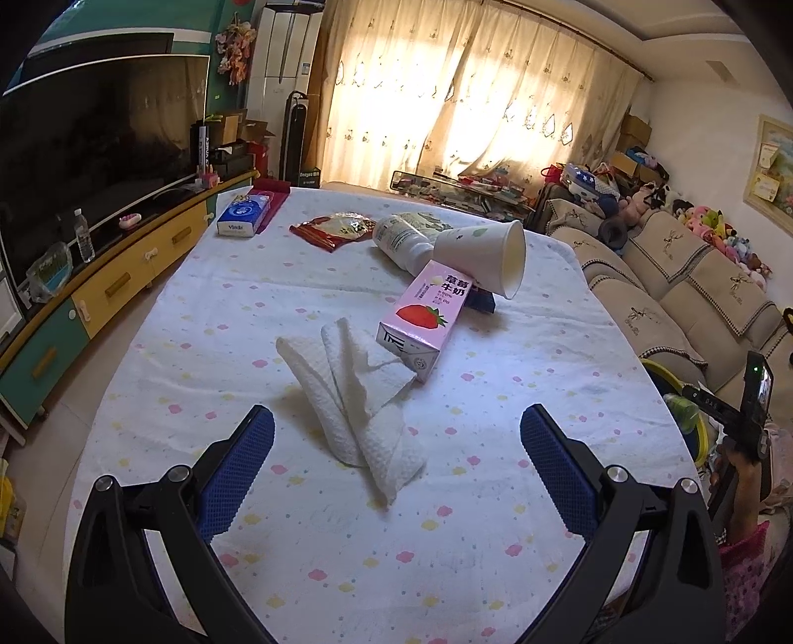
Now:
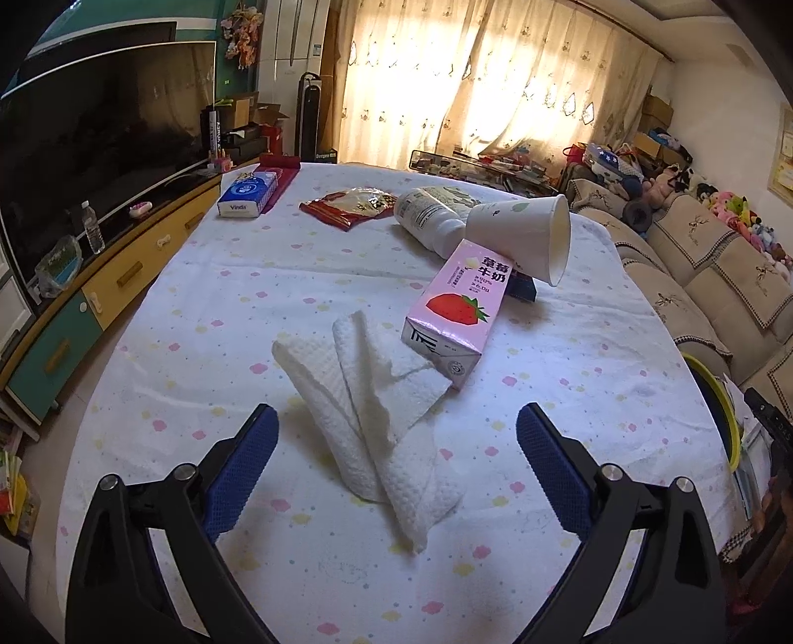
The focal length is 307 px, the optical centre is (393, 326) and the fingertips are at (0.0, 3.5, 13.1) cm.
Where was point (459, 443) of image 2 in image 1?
[423, 423]
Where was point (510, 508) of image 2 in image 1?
[467, 477]
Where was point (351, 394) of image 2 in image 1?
[336, 381]
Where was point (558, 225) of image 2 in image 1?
[511, 247]
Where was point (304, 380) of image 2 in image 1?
[301, 367]
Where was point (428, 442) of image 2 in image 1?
[398, 418]
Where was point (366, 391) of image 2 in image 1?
[348, 378]
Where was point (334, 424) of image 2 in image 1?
[324, 401]
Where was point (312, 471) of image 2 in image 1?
[305, 442]
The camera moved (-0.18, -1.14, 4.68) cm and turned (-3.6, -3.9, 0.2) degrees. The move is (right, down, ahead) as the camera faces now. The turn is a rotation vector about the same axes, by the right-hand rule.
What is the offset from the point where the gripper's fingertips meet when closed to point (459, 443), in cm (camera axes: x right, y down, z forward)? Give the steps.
Same point in image 1: (423, 423)
Lens distortion: too large to triangulate
Depth by eye ≈ 16.4 cm
Right of the camera ≈ 3.8 cm
Down from the camera ≈ 6.7 cm
Offset = (right, down, depth) − fingertips = (3.8, 6.7, 16.4) − (0.0, 3.5, 13.1) = (3.8, 3.2, 3.3) cm
Between the fingers? no
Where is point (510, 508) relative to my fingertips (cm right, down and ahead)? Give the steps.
Same point in image 1: (467, 477)
Lens distortion: too large to triangulate
Depth by eye ≈ 13.7 cm
Right of the camera ≈ 6.4 cm
Down from the camera ≈ 9.9 cm
Offset = (right, down, depth) − fingertips = (6.4, 9.9, 13.7) − (0.0, 3.5, 13.1) = (6.4, 6.4, 0.6) cm
Between the fingers? no
